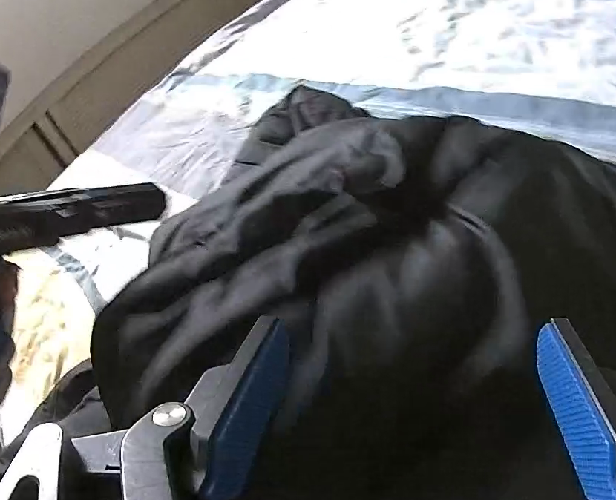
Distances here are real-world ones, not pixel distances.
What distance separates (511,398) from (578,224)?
8.7 centimetres

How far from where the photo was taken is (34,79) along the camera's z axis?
1.176 metres

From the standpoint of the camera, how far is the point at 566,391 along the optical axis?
8.5 cm

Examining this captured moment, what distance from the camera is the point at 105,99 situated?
54.05 inches

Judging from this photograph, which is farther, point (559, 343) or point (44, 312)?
point (44, 312)

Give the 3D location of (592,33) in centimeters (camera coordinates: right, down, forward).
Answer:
(36.4, -28.6, 46.8)

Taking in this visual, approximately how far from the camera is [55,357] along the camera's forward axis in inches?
19.52

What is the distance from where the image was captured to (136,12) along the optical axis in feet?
4.360

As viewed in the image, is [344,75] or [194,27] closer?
[344,75]

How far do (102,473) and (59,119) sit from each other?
1507 millimetres

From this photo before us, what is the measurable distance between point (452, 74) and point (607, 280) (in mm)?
429

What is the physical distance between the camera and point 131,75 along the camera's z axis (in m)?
1.411

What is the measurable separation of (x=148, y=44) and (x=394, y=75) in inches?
46.36

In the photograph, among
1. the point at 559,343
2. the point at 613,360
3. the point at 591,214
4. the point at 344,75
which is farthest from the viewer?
the point at 344,75

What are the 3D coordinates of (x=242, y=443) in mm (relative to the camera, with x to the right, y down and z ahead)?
(-15, 39, 87)

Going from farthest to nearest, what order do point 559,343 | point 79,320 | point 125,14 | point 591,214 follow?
point 125,14, point 79,320, point 591,214, point 559,343

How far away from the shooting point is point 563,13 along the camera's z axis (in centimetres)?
52.3

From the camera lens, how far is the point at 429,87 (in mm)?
521

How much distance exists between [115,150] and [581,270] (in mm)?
791

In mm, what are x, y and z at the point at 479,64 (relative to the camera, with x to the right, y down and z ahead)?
(211, -235, 514)

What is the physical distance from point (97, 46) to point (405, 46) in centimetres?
113.8

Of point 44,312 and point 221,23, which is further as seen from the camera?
point 221,23

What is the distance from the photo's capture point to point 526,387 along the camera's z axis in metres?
0.158
